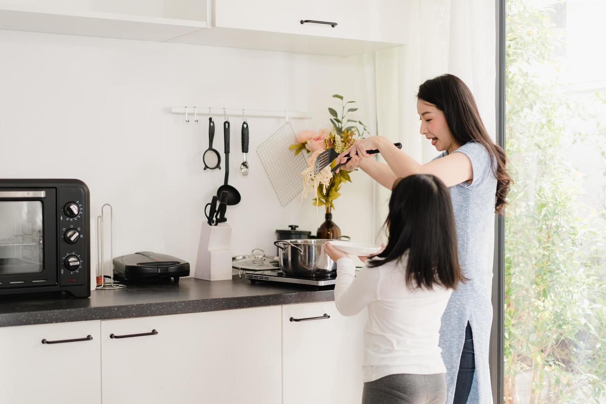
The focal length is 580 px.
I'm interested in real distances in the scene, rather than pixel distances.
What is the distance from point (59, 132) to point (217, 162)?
590 millimetres

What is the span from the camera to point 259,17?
6.73ft

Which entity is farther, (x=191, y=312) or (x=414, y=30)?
(x=414, y=30)

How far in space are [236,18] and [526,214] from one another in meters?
1.21

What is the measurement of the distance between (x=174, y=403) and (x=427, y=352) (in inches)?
32.0

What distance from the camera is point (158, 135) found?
87.7 inches

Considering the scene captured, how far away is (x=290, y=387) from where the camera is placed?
1.87 m

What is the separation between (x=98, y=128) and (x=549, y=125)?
1574 mm

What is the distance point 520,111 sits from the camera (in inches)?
79.6

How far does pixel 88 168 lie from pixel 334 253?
40.6 inches

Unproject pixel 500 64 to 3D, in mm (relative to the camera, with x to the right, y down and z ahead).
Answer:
(702, -489, 2072)

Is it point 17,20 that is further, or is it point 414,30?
point 414,30

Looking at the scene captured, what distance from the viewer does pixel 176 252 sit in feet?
7.44

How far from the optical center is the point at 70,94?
2090 mm

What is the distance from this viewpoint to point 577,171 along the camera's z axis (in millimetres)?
1829

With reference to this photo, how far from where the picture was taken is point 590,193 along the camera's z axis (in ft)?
5.86

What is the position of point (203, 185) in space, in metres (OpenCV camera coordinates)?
(-0.40, -0.06, 2.32)

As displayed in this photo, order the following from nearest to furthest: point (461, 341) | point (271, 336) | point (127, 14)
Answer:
point (461, 341)
point (271, 336)
point (127, 14)

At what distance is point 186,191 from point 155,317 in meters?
0.71

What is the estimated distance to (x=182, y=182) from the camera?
2277 mm

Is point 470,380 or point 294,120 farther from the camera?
point 294,120

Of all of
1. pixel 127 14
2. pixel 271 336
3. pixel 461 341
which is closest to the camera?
pixel 461 341

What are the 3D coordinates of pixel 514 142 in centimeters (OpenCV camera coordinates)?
(74, -21, 204)
